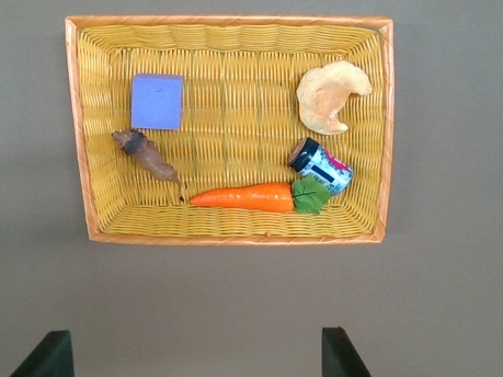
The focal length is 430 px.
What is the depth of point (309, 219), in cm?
58.5
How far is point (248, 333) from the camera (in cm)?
64.7
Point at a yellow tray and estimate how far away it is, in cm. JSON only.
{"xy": [242, 64], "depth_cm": 56.6}
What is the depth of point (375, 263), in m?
0.626
